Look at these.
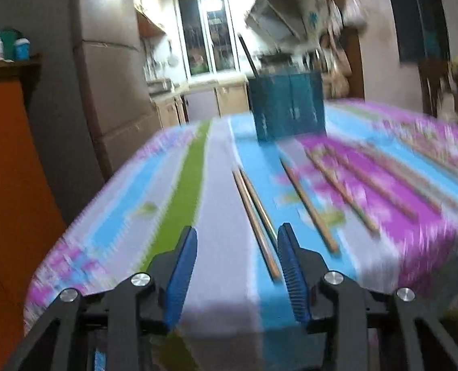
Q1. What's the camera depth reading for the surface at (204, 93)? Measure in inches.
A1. 117.9in

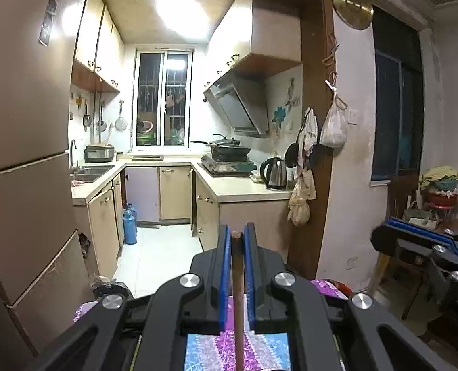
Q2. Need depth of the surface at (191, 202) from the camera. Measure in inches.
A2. 116.2in

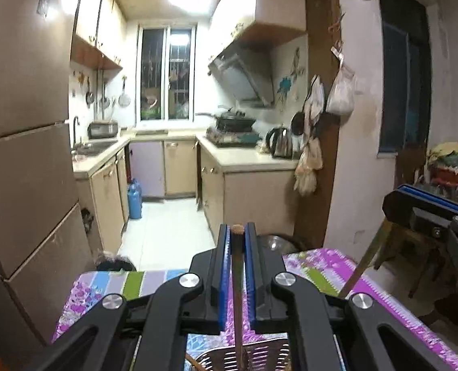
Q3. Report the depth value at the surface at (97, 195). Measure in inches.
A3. 56.5in

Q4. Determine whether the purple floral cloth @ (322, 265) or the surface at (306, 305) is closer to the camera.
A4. the surface at (306, 305)

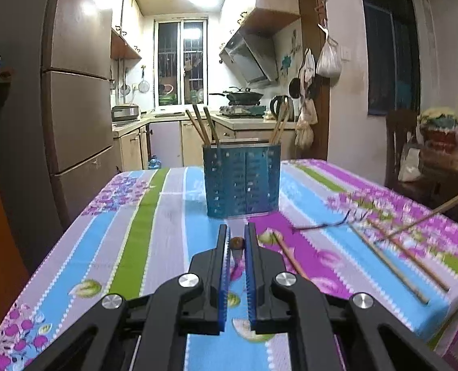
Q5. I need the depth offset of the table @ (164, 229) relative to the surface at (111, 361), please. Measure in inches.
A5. 15.8in

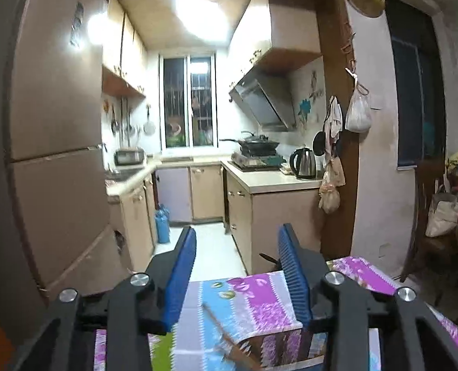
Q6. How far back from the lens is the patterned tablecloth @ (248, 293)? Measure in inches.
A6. 24.1in

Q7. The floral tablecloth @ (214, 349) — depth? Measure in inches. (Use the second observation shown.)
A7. 18.6in

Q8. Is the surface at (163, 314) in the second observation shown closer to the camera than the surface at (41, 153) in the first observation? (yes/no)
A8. yes

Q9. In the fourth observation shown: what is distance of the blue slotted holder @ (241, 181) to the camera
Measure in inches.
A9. 18.3in

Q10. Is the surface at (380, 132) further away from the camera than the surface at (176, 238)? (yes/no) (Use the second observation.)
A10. no

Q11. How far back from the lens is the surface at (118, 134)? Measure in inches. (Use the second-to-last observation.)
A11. 62.6in

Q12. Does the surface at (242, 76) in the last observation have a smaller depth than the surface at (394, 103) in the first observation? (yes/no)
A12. no

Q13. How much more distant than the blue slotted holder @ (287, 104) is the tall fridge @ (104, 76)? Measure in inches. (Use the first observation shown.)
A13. 12.9in

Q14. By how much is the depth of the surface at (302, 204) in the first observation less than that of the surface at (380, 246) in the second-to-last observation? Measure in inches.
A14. 3.0in

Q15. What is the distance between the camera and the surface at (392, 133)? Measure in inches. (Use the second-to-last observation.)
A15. 64.0in

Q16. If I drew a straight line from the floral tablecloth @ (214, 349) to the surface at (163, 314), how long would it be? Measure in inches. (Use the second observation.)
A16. 20.8in

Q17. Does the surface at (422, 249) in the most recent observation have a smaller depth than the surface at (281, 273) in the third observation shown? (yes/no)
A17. no

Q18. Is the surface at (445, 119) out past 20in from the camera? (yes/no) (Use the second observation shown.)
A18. yes

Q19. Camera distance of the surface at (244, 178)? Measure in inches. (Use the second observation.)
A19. 79.8in

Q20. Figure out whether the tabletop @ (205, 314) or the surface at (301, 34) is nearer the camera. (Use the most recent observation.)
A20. the tabletop @ (205, 314)

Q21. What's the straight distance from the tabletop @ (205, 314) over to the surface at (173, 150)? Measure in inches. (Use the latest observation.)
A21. 120.1in

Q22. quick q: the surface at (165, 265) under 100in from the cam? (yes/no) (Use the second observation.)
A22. yes

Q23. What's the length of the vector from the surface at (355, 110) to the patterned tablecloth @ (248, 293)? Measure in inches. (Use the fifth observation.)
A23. 43.5in

